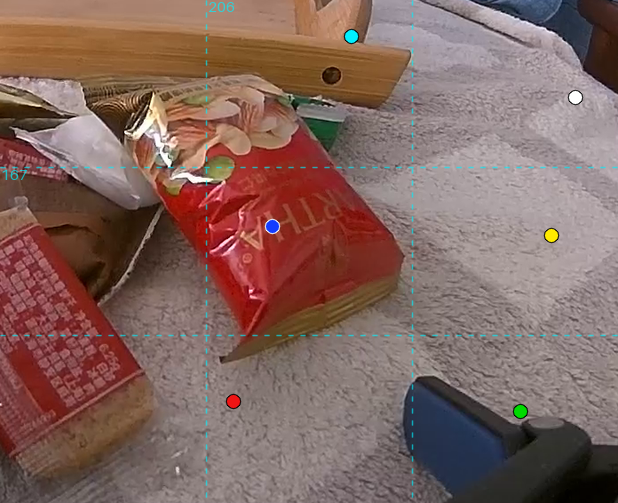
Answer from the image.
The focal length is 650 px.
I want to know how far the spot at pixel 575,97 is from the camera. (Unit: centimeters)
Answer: The spot at pixel 575,97 sits about 33.4 centimetres away.
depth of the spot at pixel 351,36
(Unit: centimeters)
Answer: Around 27.5 centimetres.
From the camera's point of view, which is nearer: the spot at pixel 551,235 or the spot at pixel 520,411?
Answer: I'd say the spot at pixel 520,411.
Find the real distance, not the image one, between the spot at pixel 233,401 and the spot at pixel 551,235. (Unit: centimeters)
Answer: My estimate is 13.6 centimetres.
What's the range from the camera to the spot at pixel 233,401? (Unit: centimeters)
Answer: Approximately 15.0 centimetres.
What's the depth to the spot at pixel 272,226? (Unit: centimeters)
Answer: Somewhere near 15.3 centimetres.
